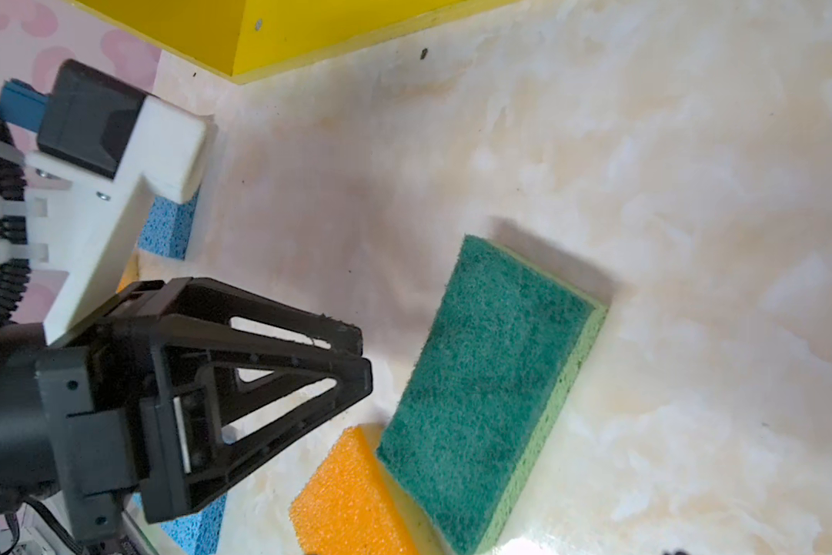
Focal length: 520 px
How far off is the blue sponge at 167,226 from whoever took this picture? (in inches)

18.3 inches

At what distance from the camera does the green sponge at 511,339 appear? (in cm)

21.9 centimeters

